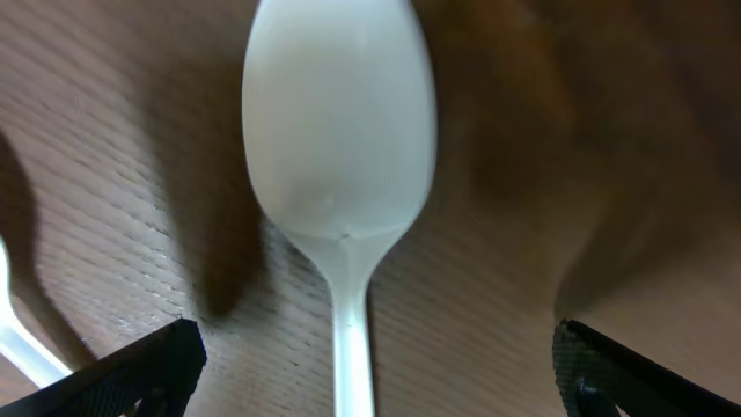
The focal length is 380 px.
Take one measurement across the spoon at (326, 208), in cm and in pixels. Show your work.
True size ≈ 3.5 cm
Opposite edges: (263, 208), (420, 208)
Apparent size = 420 - 263 = 157 px
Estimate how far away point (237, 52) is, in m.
0.07
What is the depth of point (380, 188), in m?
0.08
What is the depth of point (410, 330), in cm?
10.1
